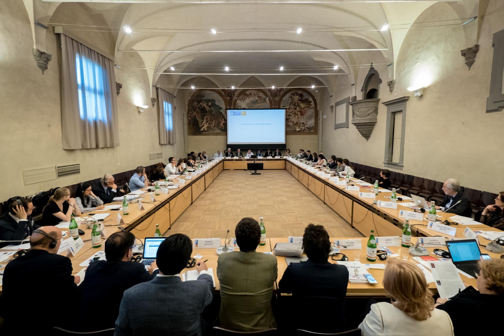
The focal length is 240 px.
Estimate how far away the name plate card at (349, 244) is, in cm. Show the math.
Edges: (334, 244), (361, 243)
Real size ≈ 28.6 cm
Apparent size = √((361 − 334)² + (244 − 243)²) = 27 px
Distance from the camera = focal length × real size / apparent size = 240 × 28.6 / 27 = 254.2 cm
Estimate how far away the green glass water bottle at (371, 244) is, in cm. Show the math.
Edges: (371, 230), (371, 261)
Real size ≈ 30.0 cm
Apparent size = 261 − 230 = 31 px
Distance from the camera = focal length × real size / apparent size = 240 × 30.0 / 31 = 232.3 cm
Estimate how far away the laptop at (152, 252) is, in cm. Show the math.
Edges: (158, 237), (144, 265)
Real size ≈ 30.6 cm
Apparent size = √((158 − 144)² + (265 − 237)²) = 31 px
Distance from the camera = focal length × real size / apparent size = 240 × 30.6 / 31 = 236.9 cm
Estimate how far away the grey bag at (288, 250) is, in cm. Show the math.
Edges: (273, 249), (303, 250)
Real size ≈ 29.1 cm
Apparent size = √((303 − 273)² + (250 − 249)²) = 30 px
Distance from the camera = focal length × real size / apparent size = 240 × 29.1 / 30 = 232.8 cm
